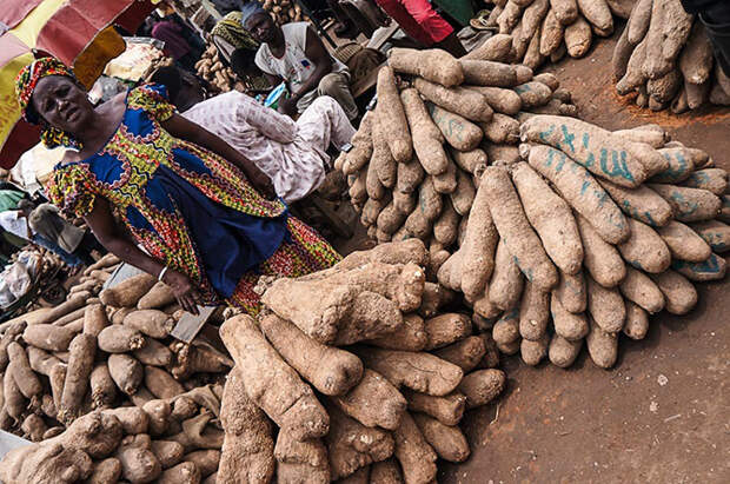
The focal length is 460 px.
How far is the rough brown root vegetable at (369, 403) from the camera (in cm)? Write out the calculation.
Edge pixels: (355, 386), (397, 428)
True span ≈ 28.2 cm
Span in pixels = √((397 - 355)² + (428 - 386)²) = 59 px
Depth = focal length × true span / span in pixels = 460 × 28.2 / 59 = 219.9 cm
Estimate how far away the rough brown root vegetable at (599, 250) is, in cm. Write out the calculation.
Edge pixels: (577, 222), (626, 272)
True span ≈ 33.4 cm
Span in pixels = √((626 - 577)² + (272 - 222)²) = 70 px
Depth = focal length × true span / span in pixels = 460 × 33.4 / 70 = 219.5 cm
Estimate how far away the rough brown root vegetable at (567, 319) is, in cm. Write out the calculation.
Edge pixels: (550, 300), (588, 331)
True span ≈ 24.6 cm
Span in pixels = √((588 - 550)² + (331 - 300)²) = 49 px
Depth = focal length × true span / span in pixels = 460 × 24.6 / 49 = 230.9 cm
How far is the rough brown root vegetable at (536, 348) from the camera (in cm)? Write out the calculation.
Edge pixels: (548, 335), (524, 363)
True span ≈ 19.7 cm
Span in pixels = √((548 - 524)² + (363 - 335)²) = 37 px
Depth = focal length × true span / span in pixels = 460 × 19.7 / 37 = 244.9 cm
